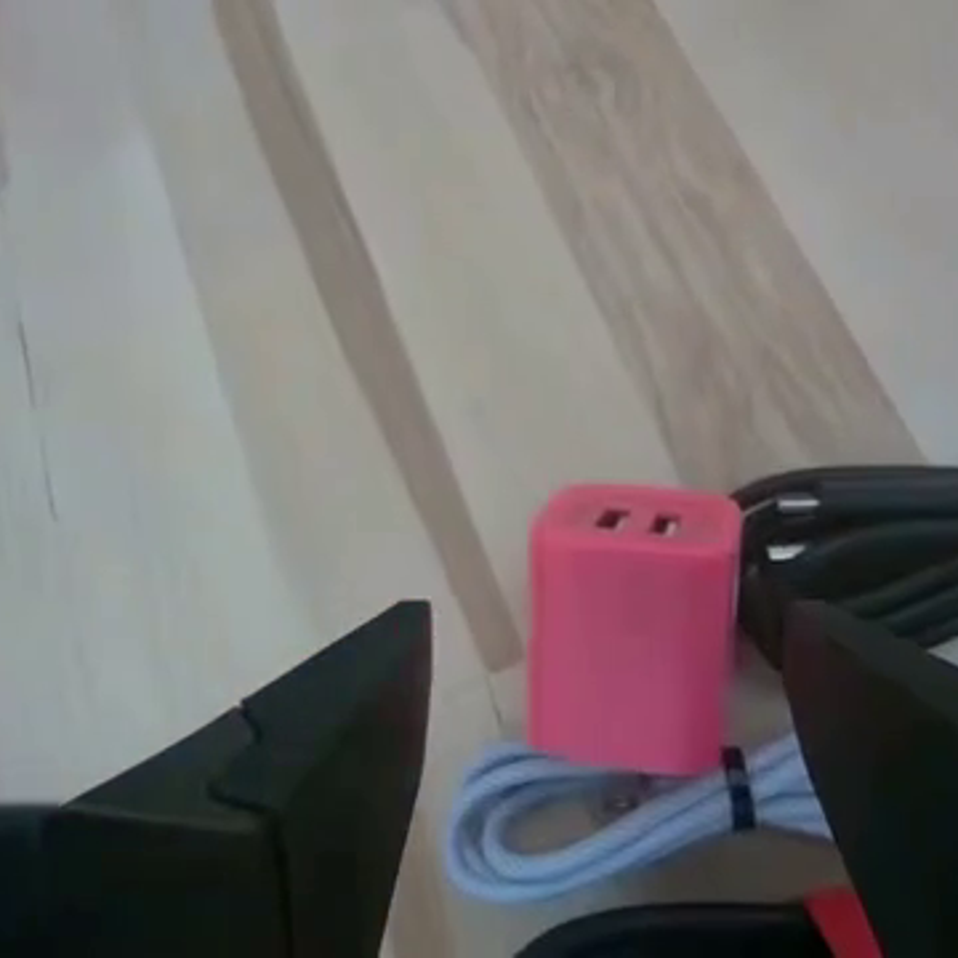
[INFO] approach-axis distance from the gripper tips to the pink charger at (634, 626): 21 millimetres
